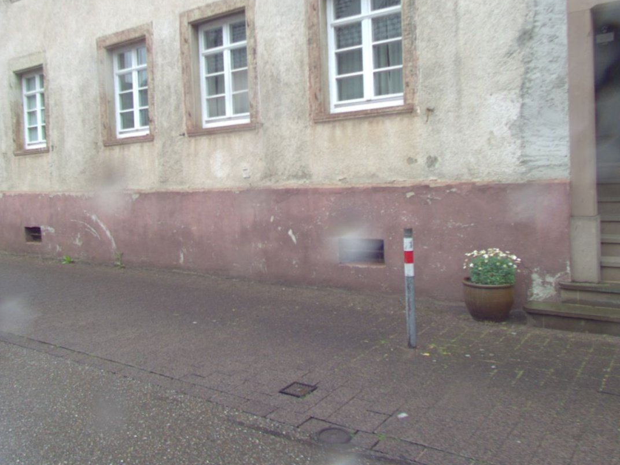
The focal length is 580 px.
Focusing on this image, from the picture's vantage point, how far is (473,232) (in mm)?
5876

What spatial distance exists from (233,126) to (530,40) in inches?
145

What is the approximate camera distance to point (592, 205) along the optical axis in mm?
5400

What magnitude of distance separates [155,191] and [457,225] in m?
4.59

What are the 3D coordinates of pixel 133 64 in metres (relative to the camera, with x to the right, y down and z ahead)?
(-2.79, -2.58, 8.75)

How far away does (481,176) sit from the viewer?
19.2 feet

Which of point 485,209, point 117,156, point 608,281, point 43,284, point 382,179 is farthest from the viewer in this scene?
point 117,156

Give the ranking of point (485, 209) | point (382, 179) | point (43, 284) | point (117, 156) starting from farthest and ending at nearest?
point (117, 156) > point (43, 284) > point (382, 179) > point (485, 209)

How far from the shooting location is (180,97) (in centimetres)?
799

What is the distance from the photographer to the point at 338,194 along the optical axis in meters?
6.69

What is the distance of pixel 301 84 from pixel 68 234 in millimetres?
5287

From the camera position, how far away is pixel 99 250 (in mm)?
9259

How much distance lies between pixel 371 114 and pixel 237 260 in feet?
8.55

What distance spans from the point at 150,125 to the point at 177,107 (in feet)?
5.21

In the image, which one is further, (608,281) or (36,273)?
(36,273)

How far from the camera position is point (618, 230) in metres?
5.91

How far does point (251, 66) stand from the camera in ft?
26.7

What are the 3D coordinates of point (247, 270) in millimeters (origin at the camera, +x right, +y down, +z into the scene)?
(-831, 483, 7542)

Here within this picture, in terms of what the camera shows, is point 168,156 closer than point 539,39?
No

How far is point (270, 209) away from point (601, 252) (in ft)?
11.8

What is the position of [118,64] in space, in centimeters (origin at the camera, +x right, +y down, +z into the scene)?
(-314, -267, 905)

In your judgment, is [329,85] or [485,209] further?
[329,85]

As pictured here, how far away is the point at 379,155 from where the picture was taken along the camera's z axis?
6414mm
